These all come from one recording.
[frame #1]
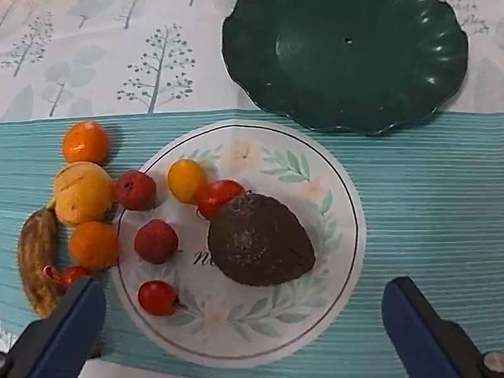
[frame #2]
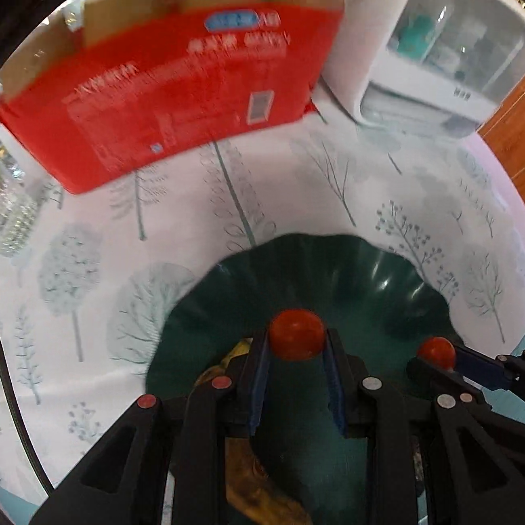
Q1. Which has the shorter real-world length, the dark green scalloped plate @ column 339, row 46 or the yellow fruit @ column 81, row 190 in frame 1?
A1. The yellow fruit.

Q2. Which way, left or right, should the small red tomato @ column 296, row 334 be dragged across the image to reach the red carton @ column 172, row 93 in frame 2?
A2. Left.

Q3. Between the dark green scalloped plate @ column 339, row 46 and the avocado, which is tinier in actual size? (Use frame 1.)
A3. The avocado.

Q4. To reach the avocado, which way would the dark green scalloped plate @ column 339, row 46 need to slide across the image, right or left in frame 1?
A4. Left.

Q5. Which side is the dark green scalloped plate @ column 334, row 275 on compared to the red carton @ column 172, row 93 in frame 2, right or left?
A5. Right.

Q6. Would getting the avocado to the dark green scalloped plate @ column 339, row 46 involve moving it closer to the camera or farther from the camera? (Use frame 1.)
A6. Farther.

